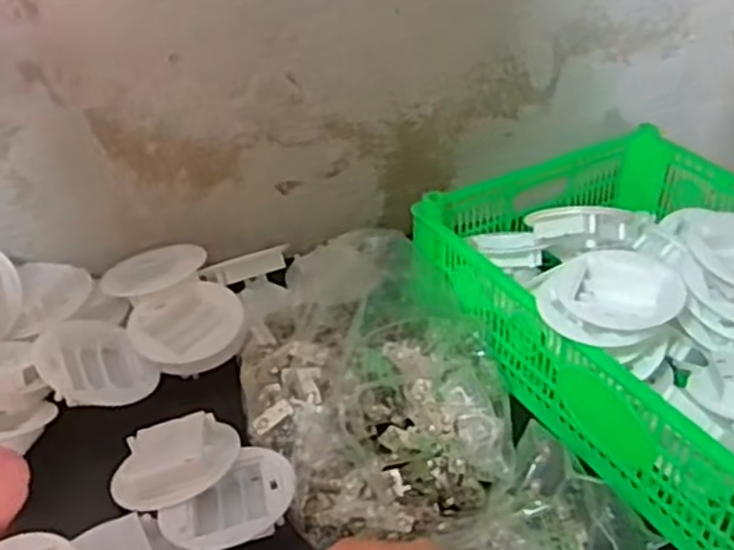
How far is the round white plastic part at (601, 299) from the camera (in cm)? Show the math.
Opposite edges: (534, 296), (687, 296)
Physical size ≈ 10.9 cm
Size in pixels = 687 - 534 = 153 px
Focal length ≈ 780 px
Distance = focal length × physical size / size in pixels = 780 × 10.9 / 153 = 55.6 cm
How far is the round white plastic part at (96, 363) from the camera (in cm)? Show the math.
Opposite edges: (36, 370), (158, 370)
Physical size ≈ 9.2 cm
Size in pixels = 158 - 36 = 122 px
Distance = focal length × physical size / size in pixels = 780 × 9.2 / 122 = 58.8 cm
